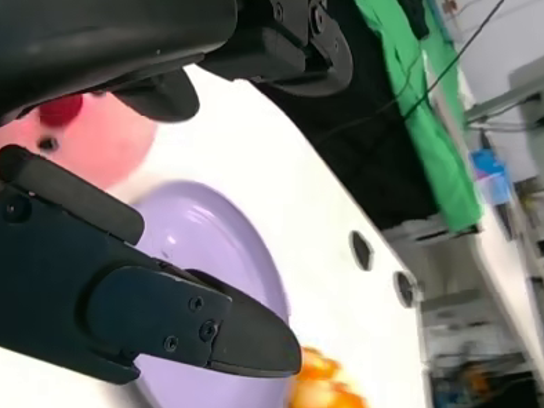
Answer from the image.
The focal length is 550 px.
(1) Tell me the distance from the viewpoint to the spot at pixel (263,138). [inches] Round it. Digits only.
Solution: 25
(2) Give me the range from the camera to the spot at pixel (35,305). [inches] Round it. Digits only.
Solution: 3
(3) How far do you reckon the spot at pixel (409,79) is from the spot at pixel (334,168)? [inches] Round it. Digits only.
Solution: 9
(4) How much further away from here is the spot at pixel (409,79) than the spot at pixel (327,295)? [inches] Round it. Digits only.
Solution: 14
